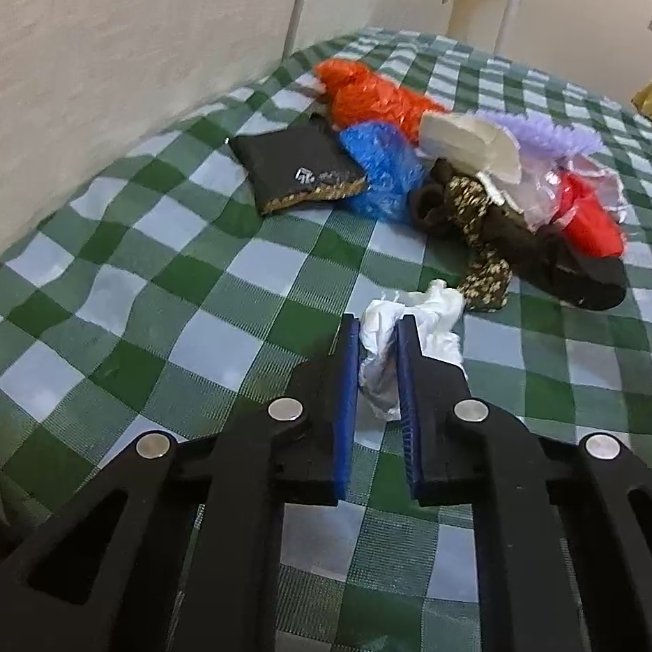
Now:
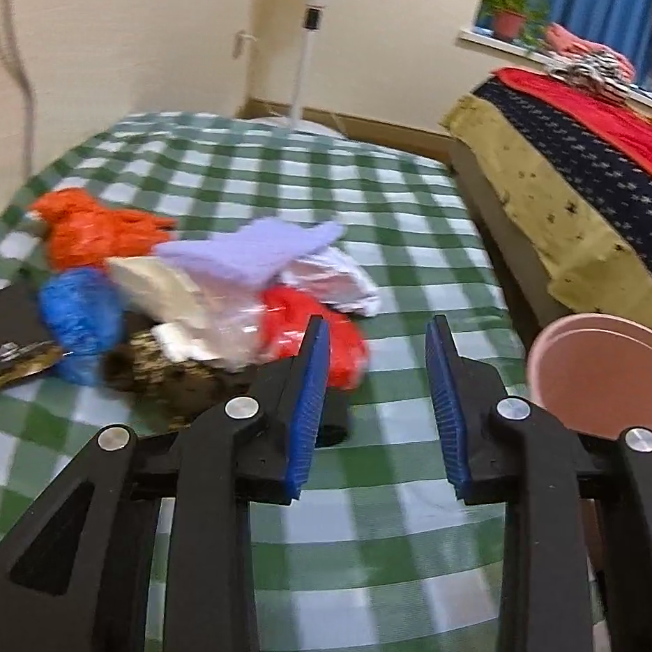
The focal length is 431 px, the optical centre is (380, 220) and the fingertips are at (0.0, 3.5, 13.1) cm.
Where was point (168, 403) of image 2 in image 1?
[477, 241]
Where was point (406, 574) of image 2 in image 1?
out of view
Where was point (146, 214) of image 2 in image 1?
[425, 99]
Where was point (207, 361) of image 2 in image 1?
[516, 212]
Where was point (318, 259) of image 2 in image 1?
[591, 159]
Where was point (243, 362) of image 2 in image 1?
[537, 225]
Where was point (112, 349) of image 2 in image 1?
[420, 189]
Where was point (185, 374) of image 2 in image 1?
[500, 217]
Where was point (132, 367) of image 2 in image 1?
[453, 201]
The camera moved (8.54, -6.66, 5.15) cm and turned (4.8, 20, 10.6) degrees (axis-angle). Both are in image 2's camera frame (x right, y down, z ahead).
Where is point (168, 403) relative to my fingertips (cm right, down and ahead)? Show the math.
Same point in image 1: (477, 241)
Lens distortion: too large to triangulate
Depth by eye ≈ 18.6 cm
Right of the camera ≈ -10.8 cm
Down from the camera ≈ 9.3 cm
From the fingertips = (right, down, depth) - fingertips = (-10.8, 9.3, 18.6) - (0.0, 3.5, 13.1) = (-10.8, 5.8, 5.5) cm
Would closing now pinch that exact spot? no
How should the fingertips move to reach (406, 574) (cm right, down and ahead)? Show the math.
Same point in image 1: out of view, so can't triangulate
Depth by eye ≈ 15.3 cm
Right of the camera ≈ 1.3 cm
Down from the camera ≈ 16.8 cm
From the fingertips = (right, down, depth) - fingertips = (1.3, 16.8, 15.3) - (0.0, 3.5, 13.1) = (1.3, 13.3, 2.2) cm
Would closing now pinch that exact spot? no
